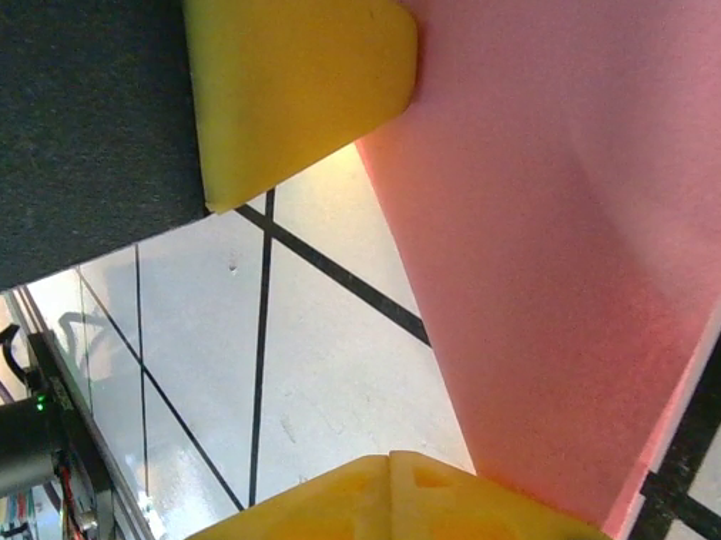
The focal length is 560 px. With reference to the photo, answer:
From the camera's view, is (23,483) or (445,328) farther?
(23,483)

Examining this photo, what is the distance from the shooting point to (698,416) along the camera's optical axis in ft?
0.211

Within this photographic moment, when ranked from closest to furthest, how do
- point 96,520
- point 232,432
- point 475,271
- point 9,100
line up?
point 9,100 → point 475,271 → point 232,432 → point 96,520

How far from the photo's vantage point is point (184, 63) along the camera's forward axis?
0.065m

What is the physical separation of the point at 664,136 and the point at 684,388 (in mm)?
30

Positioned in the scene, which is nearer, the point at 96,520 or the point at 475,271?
the point at 475,271

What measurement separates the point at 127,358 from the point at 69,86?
225 millimetres

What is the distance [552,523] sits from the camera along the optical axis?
0.215 ft

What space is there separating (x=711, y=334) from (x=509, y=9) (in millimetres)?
49

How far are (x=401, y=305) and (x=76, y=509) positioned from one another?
378 mm

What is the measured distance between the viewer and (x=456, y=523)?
7.0cm

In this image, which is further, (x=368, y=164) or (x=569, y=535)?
(x=368, y=164)

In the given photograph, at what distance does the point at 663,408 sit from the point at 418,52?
6.3 cm

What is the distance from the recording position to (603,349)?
7.3 cm

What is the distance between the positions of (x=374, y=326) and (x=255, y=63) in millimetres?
59

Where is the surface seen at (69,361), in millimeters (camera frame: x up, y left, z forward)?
(-63, 202, 392)

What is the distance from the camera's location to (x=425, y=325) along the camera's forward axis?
0.326 ft

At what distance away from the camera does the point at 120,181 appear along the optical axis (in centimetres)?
6.9

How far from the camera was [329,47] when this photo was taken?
0.075 m

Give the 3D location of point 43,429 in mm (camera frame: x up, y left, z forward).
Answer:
(-110, 219, 391)

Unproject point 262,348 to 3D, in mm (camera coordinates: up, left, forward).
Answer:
(-21, 26, 152)

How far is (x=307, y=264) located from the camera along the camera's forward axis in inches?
5.00

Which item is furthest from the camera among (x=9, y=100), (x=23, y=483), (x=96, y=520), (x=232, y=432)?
(x=23, y=483)
